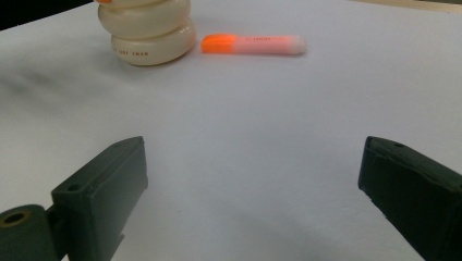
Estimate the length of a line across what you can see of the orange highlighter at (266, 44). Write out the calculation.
Physical size ≈ 11.8 cm
Edge pixels: (202, 43), (305, 45)
Size in the image = √((305 - 202)² + (45 - 43)²) = 103 px
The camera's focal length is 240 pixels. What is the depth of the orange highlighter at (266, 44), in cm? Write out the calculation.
Depth = focal length × physical size / size in the image = 240 × 11.8 / 103 = 27.5 cm
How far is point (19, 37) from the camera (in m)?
0.389
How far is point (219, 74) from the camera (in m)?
0.250
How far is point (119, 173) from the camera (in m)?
0.071
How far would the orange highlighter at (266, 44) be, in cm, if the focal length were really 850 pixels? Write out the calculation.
Depth = focal length × physical size / size in the image = 850 × 11.8 / 103 = 97.4 cm
